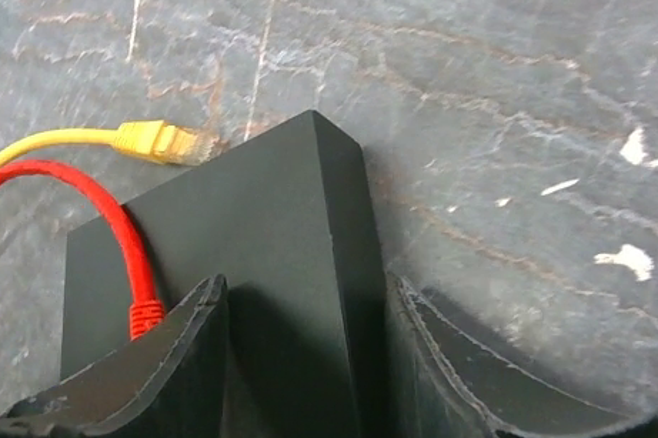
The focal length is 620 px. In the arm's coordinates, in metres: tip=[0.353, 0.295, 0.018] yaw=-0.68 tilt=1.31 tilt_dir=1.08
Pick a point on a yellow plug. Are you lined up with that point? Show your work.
Yellow plug: pixel (159, 141)
Where the gripper would land if lowered vertically: (304, 289)
Offset right in the picture ≈ -0.067 m
Offset up in the picture ≈ 0.063 m
Picture right, in the arm's axes = (cos(yaw), sin(yaw)) = (cos(-0.68), sin(-0.68)) = (0.778, -0.629)
Picture up, in the arm's axes = (-sin(yaw), cos(yaw)) = (0.629, 0.778)
Move = offset right * picture right + offset up * picture up = -0.067 * (0.778, -0.629) + 0.063 * (0.629, 0.778) = (-0.012, 0.091) m
Target = tip + move = (0.353, 0.295) + (-0.012, 0.091) = (0.341, 0.386) m
Length of the move = sqrt((-0.012)^2 + 0.091^2) = 0.092 m
Lined up (within 0.02 m)? 0.092 >= 0.02, so no
